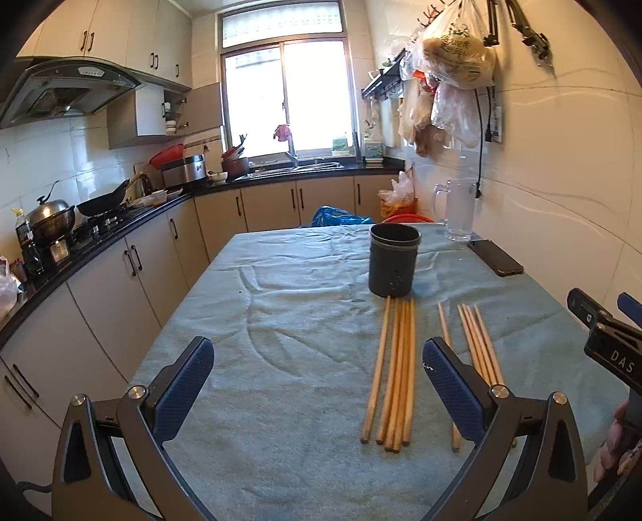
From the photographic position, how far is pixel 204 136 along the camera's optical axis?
1759mm

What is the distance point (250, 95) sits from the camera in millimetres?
1731

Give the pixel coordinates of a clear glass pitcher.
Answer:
[460, 210]

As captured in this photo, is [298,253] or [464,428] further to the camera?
[298,253]

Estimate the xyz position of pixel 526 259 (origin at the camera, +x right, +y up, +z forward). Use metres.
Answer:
(0.587, 0.022, 0.515)

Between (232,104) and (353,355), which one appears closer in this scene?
(353,355)

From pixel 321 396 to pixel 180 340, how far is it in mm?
221

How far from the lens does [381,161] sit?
177.0cm

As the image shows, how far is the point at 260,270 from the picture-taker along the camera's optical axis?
49.2cm

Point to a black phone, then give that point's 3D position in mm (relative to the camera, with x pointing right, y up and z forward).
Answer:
(496, 256), at (404, 25, 458)

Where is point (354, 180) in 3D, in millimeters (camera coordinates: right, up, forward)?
(223, 546, 1487)

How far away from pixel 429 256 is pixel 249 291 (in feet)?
1.22

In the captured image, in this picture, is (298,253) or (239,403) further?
(298,253)

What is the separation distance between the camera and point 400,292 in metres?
0.38

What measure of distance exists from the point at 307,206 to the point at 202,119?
1.30m

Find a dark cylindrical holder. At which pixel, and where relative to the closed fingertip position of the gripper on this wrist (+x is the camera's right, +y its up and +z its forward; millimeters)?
[393, 261], offset (108, 44, 219)

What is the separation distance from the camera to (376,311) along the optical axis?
35.5 cm

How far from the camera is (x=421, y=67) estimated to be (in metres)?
0.54

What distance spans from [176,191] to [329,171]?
104.7cm

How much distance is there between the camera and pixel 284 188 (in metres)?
1.50
